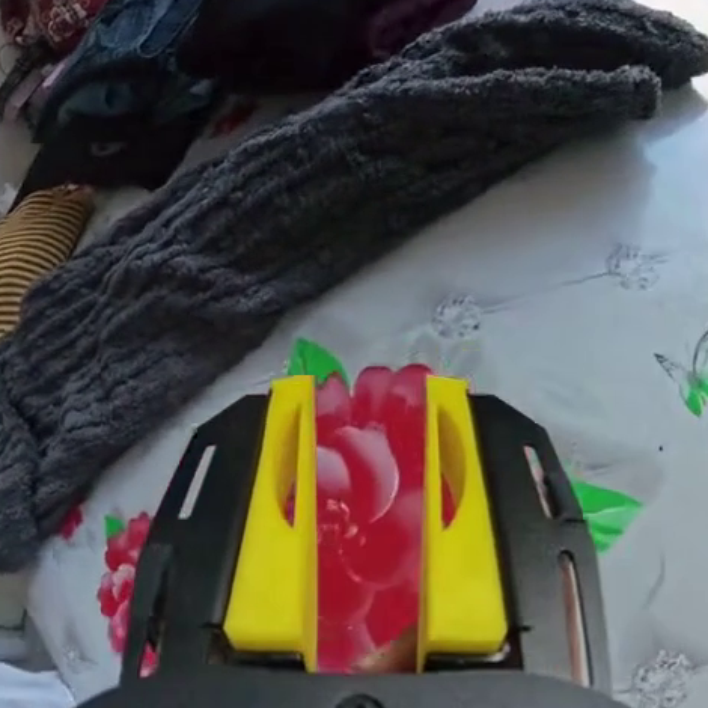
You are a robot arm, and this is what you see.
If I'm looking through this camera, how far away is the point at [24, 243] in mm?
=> 707 mm
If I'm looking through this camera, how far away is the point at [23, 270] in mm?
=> 684 mm
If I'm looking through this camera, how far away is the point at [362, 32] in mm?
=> 483 mm
